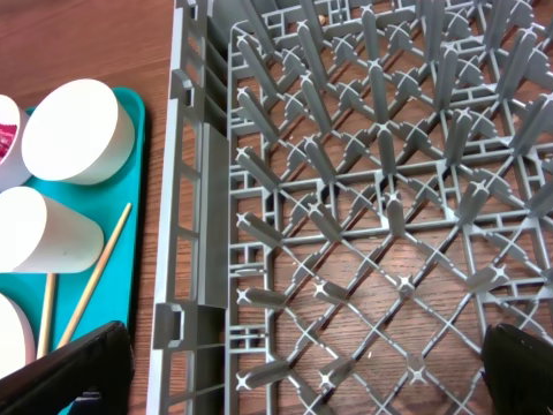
The distance from the gripper fingertips to the tray located at (99,201) is what? Answer in inches. about 15.6 in
The distance from the gripper fingertips to the grey dish rack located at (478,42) is what? Answer in inches. about 13.6 in
The distance from the gripper fingertips to the white bowl located at (78,133) is what? Answer in inches. about 15.6 in
